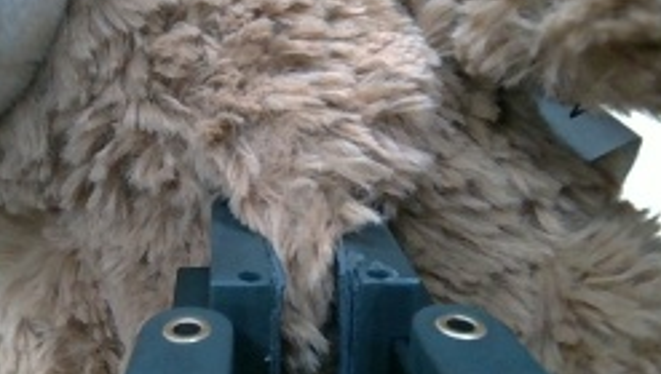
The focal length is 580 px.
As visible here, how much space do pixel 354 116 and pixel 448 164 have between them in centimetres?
2.1

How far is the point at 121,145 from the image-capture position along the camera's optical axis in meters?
0.094

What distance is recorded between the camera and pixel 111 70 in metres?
0.092

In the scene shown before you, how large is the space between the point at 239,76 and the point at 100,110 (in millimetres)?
24

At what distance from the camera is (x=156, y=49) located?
93 mm

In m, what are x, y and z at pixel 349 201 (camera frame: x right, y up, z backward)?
(0.002, -0.002, -0.091)

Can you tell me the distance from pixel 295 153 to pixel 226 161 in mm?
11

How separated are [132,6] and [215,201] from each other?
0.035m

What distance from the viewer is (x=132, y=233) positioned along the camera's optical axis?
98 mm

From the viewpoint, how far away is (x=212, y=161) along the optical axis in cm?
9.1

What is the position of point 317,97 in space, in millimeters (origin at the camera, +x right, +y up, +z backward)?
(-2, 14, -94)

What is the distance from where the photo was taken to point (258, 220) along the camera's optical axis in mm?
88

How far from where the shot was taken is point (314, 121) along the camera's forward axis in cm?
9.2

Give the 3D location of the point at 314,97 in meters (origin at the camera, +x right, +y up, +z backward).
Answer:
(-0.003, 0.014, -0.094)

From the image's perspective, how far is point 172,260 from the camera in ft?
0.317

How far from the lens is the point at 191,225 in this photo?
0.314 ft

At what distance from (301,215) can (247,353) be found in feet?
0.075
